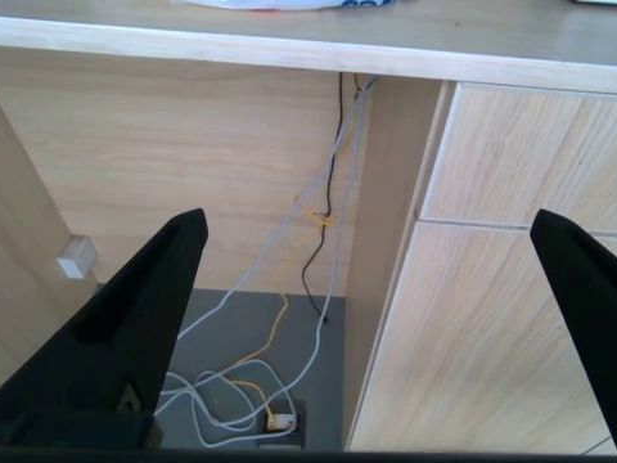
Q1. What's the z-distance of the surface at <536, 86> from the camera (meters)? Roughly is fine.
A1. Around 0.27 m.

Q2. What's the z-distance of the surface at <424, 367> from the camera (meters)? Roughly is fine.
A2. Around 0.55 m.

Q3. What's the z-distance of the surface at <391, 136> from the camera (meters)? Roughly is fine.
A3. Around 0.52 m.

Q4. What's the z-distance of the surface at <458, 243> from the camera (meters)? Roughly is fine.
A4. Around 0.38 m.

